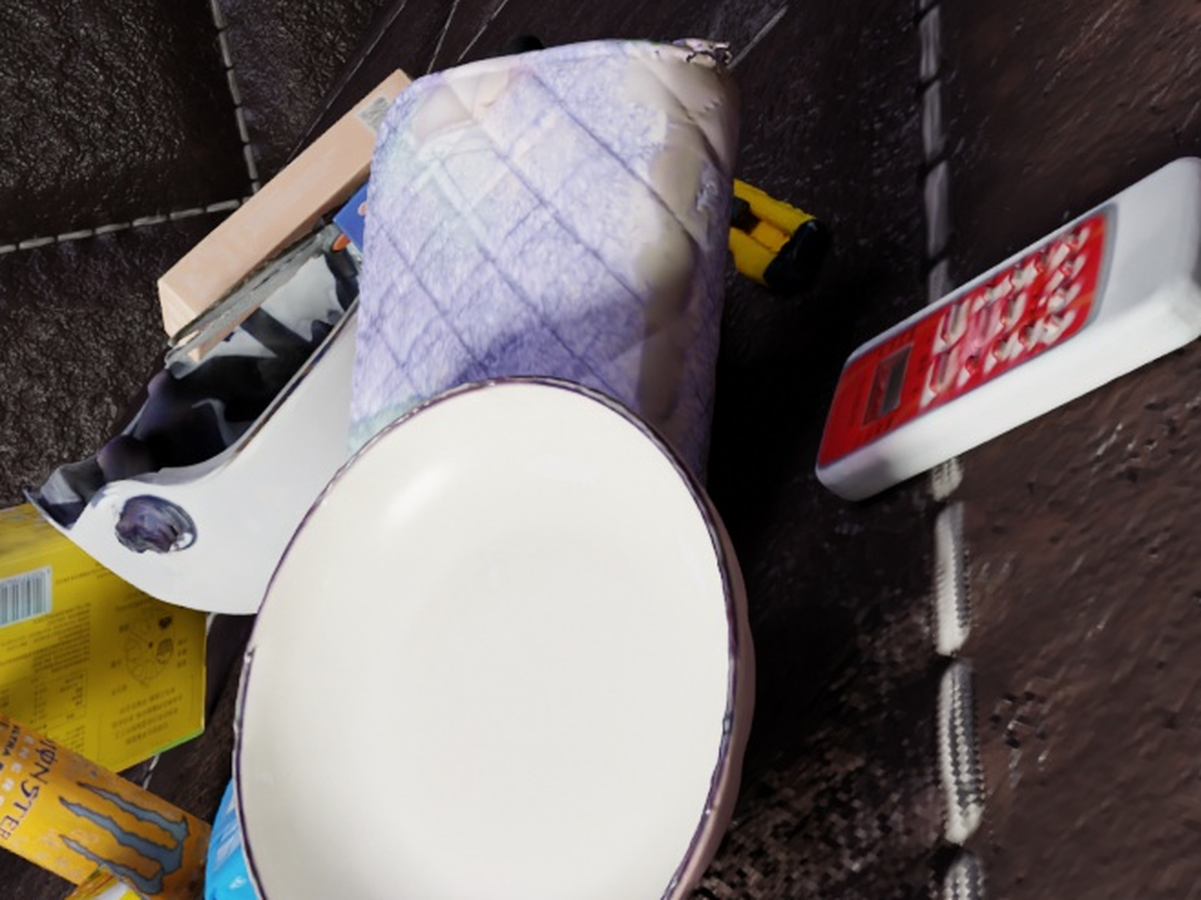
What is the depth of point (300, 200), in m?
0.797
